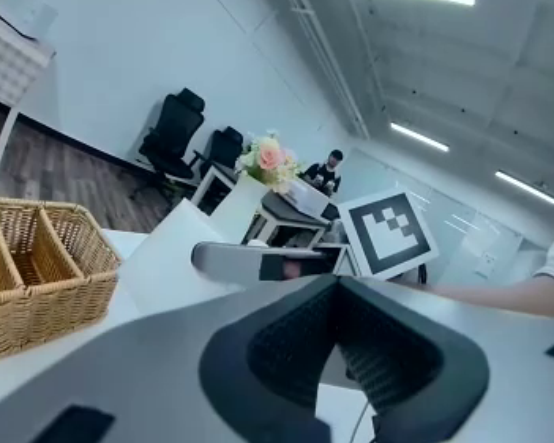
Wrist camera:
> In this picture, how far from the camera is pixel (523, 155)? I need it in feet.
9.1
> Pixel (319, 76) or pixel (485, 41), which one's closer?
pixel (485, 41)
> Depth reading at pixel (175, 11)? I need it in feet.
5.9
> camera to pixel (494, 54) distance pls
I need it in feet.
5.6
> What depth would a depth sensor at the camera report for pixel (297, 51)? I need it in feet.
9.9
> From the camera, how far is pixel (133, 216)? I need it in feet.
6.6
